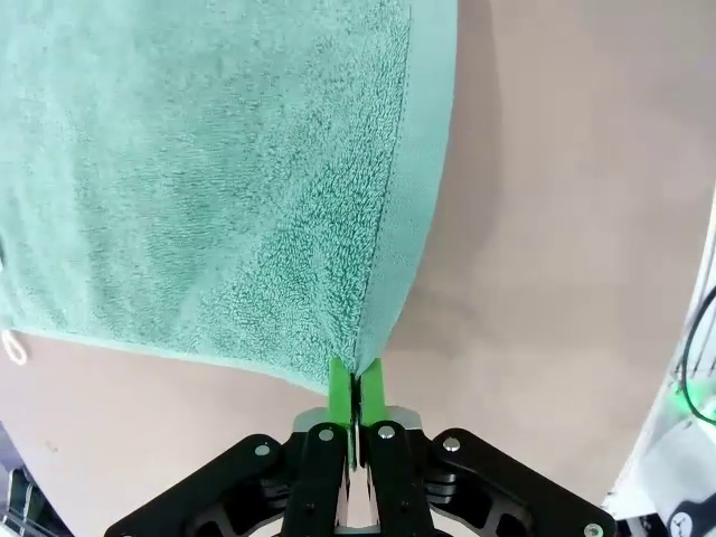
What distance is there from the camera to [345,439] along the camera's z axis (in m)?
0.102

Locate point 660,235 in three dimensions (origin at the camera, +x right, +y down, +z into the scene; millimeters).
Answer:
(148, -20, 158)

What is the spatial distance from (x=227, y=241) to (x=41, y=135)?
144 mm

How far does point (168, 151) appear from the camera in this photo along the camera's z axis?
6.97 inches

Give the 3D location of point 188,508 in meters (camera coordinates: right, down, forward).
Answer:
(-0.038, 0.053, 0.076)

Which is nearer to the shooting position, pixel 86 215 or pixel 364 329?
pixel 364 329

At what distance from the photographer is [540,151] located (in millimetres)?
156

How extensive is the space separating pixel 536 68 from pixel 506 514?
0.161 m

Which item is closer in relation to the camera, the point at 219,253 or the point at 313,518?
the point at 313,518

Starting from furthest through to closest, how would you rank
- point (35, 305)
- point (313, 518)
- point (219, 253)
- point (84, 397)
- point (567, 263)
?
point (84, 397), point (35, 305), point (219, 253), point (567, 263), point (313, 518)

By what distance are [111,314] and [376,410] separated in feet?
0.615

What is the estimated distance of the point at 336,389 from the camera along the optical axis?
129 millimetres

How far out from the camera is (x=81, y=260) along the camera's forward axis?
208 millimetres

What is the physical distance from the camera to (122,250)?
0.661 feet

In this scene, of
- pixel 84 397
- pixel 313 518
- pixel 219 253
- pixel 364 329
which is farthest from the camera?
pixel 84 397

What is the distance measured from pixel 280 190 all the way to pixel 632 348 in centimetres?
19.8

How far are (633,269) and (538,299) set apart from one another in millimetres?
53

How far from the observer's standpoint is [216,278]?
19.6cm

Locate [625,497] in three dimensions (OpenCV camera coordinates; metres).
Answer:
(0.346, 0.284, 0.383)

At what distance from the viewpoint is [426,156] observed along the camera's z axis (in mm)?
146

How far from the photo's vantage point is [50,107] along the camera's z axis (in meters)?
0.174

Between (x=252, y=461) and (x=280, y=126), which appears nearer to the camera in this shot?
(x=252, y=461)

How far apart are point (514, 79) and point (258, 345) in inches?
6.78
